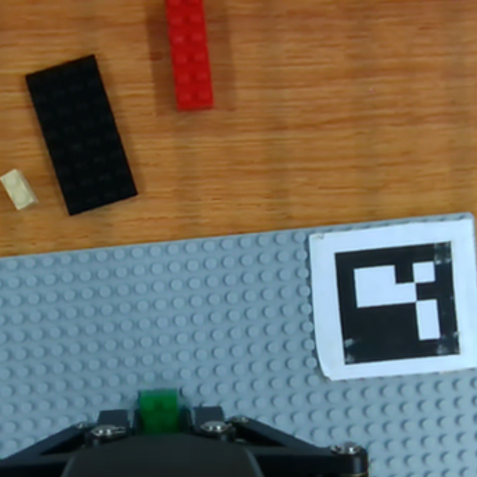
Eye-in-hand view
Q1. If the photo were rotated 180 degrees, which side would the tiny green brick located at [160, 406] end up on, right or left?
A1. right

Q2. With the gripper at the image centre, which of its sides is more likely to bump the black plate located at [79, 114], right or left?
A2. left

